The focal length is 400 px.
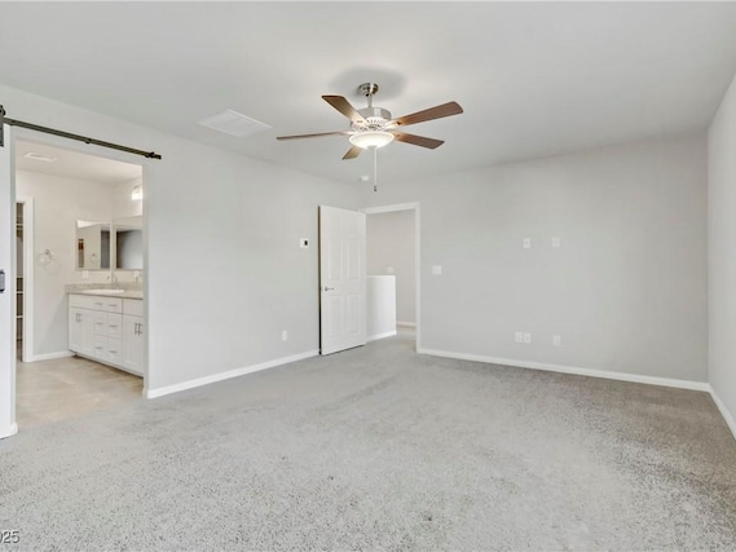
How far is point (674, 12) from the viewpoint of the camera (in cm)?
211

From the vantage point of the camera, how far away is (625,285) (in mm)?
4283

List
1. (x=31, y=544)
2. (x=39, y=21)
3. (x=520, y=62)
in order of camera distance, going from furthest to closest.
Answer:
(x=520, y=62)
(x=39, y=21)
(x=31, y=544)

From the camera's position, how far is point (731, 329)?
2.97 metres

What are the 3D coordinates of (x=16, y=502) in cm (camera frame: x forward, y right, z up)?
(200, -179, -115)

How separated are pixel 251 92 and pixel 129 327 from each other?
2995 mm

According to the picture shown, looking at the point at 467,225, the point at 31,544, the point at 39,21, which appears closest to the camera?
the point at 31,544

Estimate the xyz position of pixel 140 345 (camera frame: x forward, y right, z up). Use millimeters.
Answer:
(4245, -2445, -750)

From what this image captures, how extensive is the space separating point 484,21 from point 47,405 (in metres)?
4.43

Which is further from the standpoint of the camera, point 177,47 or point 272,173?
point 272,173

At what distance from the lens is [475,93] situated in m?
3.01

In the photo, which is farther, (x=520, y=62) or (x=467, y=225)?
(x=467, y=225)

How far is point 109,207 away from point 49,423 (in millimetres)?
3859

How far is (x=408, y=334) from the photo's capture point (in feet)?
24.4

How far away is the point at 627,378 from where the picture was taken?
14.1 feet

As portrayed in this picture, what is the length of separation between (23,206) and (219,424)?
4524 millimetres

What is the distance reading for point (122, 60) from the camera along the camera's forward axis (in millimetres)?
2479

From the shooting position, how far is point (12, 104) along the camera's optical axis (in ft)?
9.30

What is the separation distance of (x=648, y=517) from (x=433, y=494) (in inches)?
39.3

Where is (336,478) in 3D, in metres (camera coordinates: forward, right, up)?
(2.25, -0.18, -1.14)

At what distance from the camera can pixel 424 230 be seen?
5655 millimetres

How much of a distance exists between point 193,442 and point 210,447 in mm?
165

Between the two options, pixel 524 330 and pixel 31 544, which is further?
pixel 524 330
